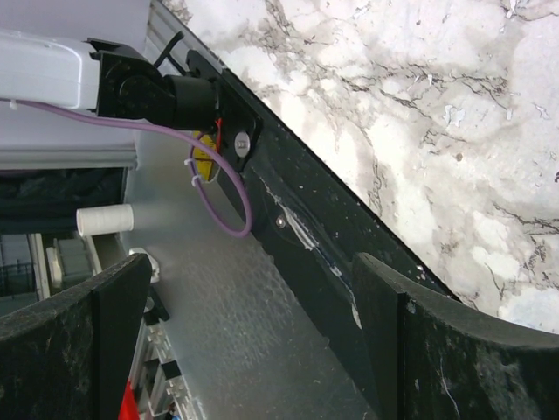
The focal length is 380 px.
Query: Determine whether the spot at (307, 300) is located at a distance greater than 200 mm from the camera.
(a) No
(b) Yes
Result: (b)
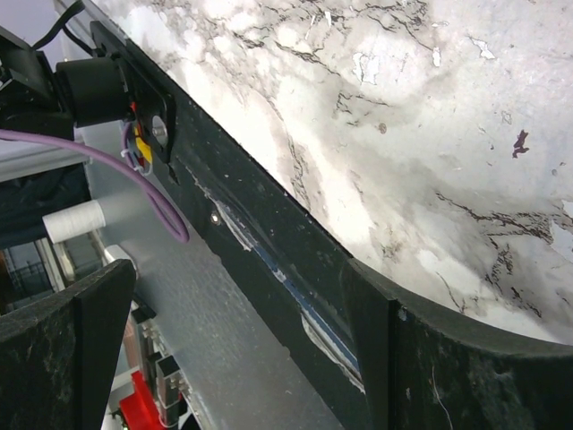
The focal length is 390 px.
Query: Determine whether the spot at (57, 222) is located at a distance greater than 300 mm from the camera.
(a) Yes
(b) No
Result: (a)
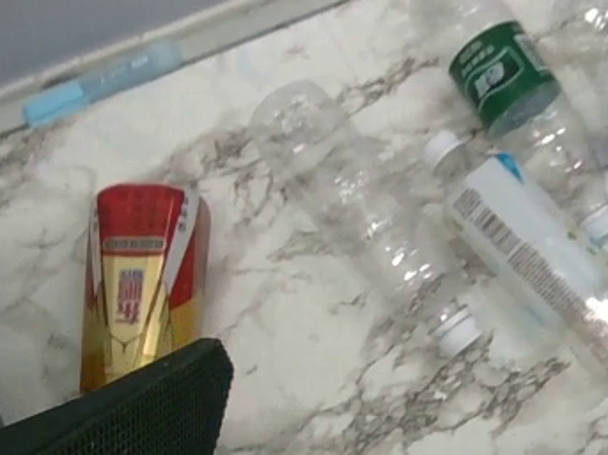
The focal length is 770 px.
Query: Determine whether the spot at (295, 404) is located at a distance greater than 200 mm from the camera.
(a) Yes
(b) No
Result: (a)
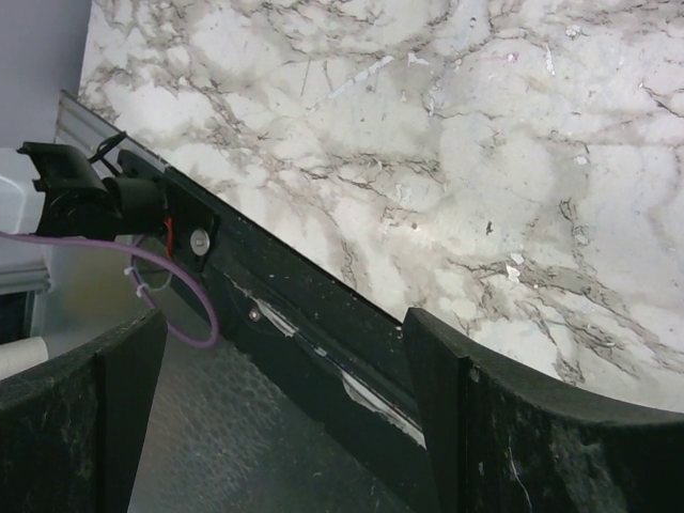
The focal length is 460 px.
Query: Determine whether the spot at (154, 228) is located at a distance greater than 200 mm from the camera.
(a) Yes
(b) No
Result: (a)
